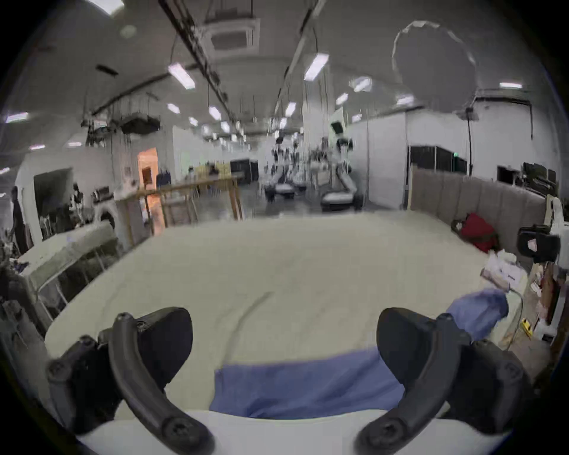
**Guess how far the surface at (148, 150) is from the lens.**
496.1cm

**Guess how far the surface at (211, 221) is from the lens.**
287.3cm

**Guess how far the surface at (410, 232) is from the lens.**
76.5cm

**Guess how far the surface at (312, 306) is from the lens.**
39.1cm

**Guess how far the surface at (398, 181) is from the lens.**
242.6cm

